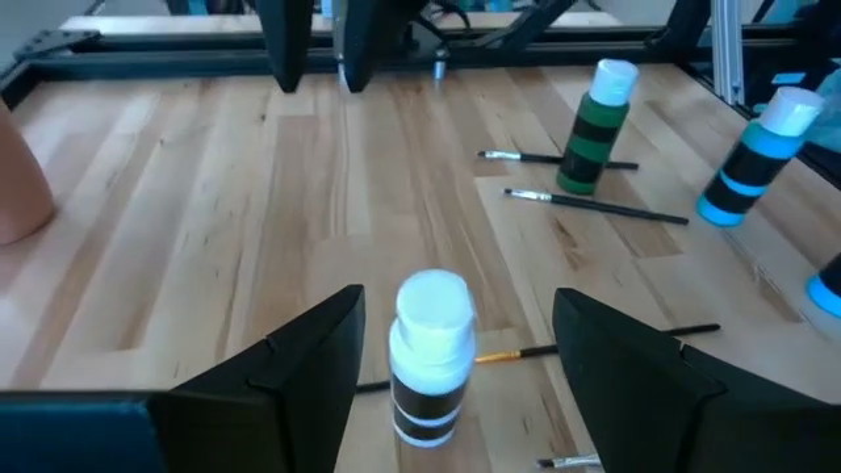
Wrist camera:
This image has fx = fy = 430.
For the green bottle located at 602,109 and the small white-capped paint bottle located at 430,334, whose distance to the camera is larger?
the green bottle
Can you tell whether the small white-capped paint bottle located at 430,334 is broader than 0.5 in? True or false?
true
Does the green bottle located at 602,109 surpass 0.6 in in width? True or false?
true
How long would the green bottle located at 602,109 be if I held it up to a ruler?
4 in
